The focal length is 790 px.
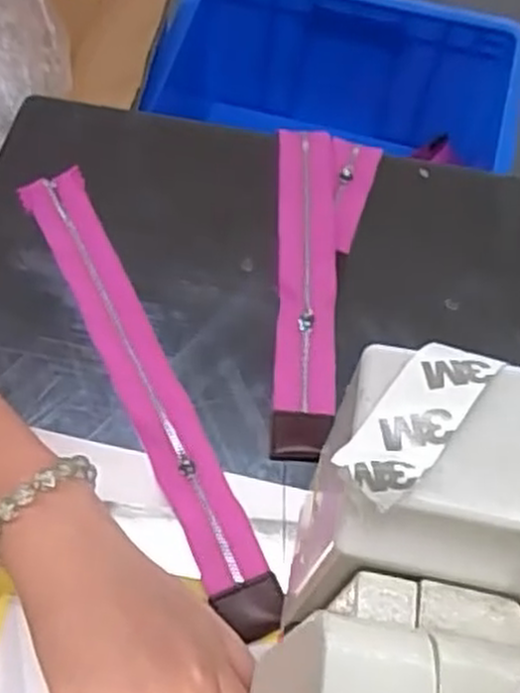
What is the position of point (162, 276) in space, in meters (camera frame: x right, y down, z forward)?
(-0.058, -0.042, 0.462)

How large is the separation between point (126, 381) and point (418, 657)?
313mm

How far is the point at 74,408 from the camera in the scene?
0.42 meters

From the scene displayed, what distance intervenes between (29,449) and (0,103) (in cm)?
44.9

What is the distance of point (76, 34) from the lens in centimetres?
84.3

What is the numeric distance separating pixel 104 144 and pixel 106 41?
0.40 metres

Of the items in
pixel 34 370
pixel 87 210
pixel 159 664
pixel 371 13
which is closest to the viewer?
pixel 159 664

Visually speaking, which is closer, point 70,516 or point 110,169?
point 70,516

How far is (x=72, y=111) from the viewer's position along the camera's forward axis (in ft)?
1.67

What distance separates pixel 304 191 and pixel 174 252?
91 millimetres

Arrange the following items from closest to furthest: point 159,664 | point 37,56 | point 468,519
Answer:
point 468,519 → point 159,664 → point 37,56

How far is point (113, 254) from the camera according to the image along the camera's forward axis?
466 millimetres

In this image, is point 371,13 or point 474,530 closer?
point 474,530

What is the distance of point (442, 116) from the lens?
3.034ft

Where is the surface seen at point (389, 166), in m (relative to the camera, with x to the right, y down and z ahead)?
(0.082, -0.115, 0.508)

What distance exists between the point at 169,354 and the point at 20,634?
6.40 inches

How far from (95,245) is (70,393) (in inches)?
3.81

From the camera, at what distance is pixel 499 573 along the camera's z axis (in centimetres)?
15.4

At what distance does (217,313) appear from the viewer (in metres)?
0.45

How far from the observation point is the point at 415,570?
0.16 metres

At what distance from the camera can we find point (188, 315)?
0.45 metres

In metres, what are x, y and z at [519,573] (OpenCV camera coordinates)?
(0.049, 0.043, 0.153)

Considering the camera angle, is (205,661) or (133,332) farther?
(133,332)
